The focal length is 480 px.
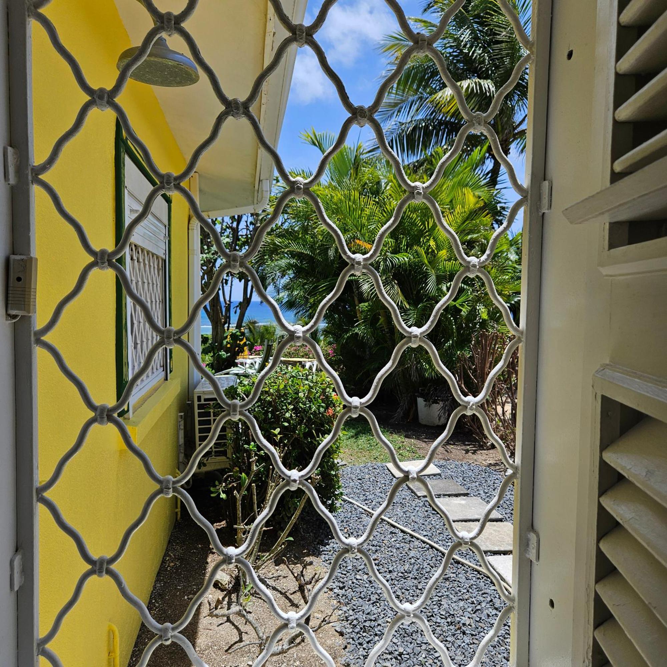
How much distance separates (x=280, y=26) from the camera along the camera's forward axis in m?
1.59

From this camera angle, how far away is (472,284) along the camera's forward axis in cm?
641

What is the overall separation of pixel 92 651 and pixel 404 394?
5538 millimetres

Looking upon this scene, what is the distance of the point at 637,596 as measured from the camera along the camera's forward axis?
1.77 ft

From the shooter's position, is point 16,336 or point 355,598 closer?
point 16,336

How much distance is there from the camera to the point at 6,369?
2.27ft

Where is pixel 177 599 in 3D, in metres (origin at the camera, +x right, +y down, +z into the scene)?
(-0.83, 1.42, 2.54)

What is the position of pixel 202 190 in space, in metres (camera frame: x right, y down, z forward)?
(-1.20, -1.31, 4.37)

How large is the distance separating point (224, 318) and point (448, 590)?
7624 millimetres

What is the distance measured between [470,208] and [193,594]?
550 cm

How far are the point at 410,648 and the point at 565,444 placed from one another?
2.01 meters

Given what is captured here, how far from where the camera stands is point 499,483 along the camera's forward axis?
423cm

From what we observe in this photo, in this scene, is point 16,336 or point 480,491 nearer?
point 16,336

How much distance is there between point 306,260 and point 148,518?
5705 millimetres

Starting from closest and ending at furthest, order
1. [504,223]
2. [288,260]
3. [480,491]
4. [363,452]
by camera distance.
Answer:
[504,223] < [480,491] < [363,452] < [288,260]

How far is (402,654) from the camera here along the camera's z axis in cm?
221

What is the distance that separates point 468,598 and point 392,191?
5.48 metres

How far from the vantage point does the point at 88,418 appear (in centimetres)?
144

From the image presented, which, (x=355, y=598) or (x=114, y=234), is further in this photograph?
(x=355, y=598)

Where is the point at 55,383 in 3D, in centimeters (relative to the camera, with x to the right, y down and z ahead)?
(-66, 12, 114)

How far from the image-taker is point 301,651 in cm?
224

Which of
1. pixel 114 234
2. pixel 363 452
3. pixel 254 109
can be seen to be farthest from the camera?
pixel 363 452

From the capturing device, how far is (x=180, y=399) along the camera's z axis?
3832 mm
